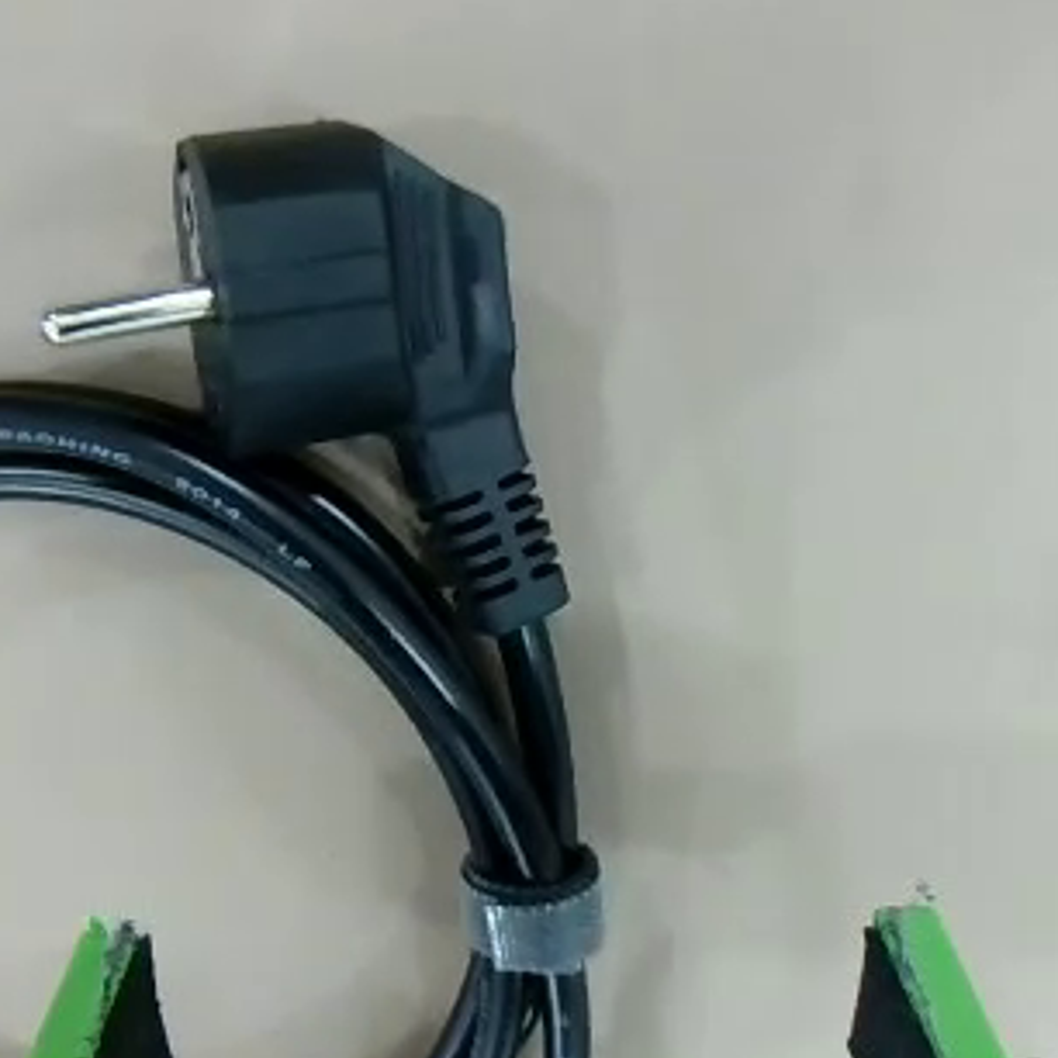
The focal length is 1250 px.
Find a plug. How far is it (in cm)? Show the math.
Location: (344, 305)
Edge pixels: (317, 441), (481, 197)
Span in pixels = sqrt((481 - 317)^2 + (441 - 197)^2) = 294 px
Real span ≈ 3.3 cm
Depth = focal length * real span / span in pixels = 1250 * 3.3 / 294 = 14.0 cm
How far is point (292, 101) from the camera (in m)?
0.149
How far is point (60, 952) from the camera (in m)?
0.188
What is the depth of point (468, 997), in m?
0.176
